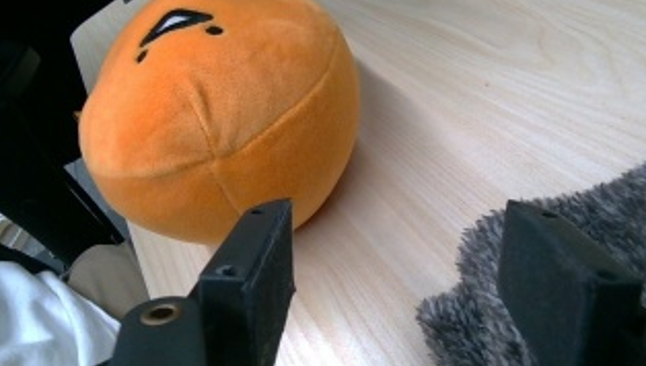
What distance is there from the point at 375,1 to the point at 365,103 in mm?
103

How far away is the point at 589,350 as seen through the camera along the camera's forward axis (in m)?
0.062

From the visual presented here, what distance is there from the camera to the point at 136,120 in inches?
6.43

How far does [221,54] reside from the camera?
17.0 cm

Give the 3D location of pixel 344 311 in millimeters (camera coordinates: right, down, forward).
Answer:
(9, 54, 185)

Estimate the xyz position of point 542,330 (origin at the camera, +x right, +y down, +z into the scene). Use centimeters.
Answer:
(3.8, 2.6, 7.4)

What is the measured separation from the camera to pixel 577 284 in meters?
0.064

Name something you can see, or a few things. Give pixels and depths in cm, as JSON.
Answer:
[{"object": "plush", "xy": [217, 107], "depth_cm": 16.6}]

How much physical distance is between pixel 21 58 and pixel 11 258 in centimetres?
115.4

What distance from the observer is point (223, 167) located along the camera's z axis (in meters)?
0.167

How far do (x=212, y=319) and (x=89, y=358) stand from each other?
28.1cm

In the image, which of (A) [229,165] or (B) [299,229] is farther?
(B) [299,229]

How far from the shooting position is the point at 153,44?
172mm

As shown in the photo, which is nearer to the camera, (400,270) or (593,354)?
(593,354)

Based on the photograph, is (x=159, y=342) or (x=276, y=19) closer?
(x=159, y=342)

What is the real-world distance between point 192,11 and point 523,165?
0.150 m

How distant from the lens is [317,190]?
19.5 cm

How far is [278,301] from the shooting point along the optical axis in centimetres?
9.1
